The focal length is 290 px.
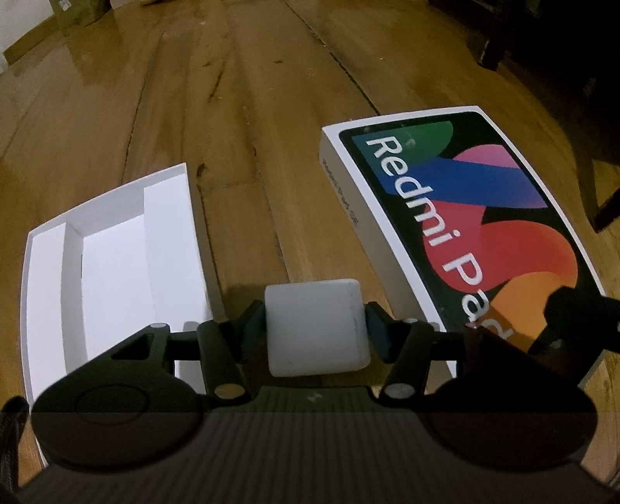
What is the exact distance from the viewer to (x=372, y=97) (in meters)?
0.254

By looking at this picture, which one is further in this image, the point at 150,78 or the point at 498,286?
the point at 150,78

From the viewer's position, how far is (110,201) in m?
0.184

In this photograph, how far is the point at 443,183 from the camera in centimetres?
17.6

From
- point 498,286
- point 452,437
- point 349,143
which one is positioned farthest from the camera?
point 349,143

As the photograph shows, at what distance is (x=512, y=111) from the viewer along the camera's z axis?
0.903ft

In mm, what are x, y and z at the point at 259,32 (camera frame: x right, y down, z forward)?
(-73, -326, 326)

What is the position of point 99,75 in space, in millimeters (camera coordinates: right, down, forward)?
(-339, -288, 300)

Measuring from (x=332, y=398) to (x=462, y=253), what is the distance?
13.2cm

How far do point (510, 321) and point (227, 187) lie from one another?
0.212 meters

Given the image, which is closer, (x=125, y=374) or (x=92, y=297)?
(x=125, y=374)

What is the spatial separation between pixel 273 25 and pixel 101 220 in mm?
379

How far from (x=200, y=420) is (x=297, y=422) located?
0.021m

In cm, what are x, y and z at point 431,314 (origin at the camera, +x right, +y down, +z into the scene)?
(6.5, 3.2, 13.9)

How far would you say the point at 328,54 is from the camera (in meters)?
0.294

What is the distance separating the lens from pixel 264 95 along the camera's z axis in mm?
250

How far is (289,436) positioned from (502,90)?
1.544 feet

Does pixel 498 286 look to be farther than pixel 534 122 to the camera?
No

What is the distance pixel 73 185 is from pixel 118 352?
235 mm

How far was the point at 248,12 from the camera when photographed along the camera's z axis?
37.6cm

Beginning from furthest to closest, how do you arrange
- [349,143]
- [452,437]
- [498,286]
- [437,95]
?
[437,95], [349,143], [498,286], [452,437]

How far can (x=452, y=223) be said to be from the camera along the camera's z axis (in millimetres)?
163

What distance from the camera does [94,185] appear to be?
203 mm
